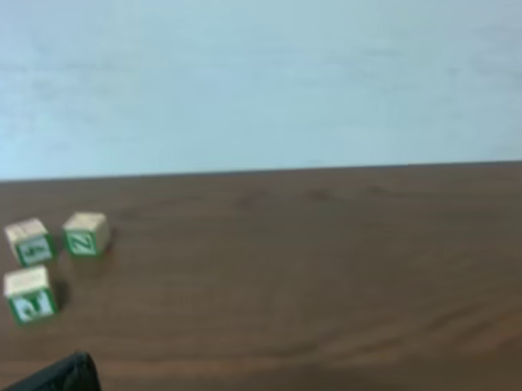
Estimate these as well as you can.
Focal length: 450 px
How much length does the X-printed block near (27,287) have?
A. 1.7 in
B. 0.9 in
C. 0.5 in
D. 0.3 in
A
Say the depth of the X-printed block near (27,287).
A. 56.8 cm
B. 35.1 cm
B
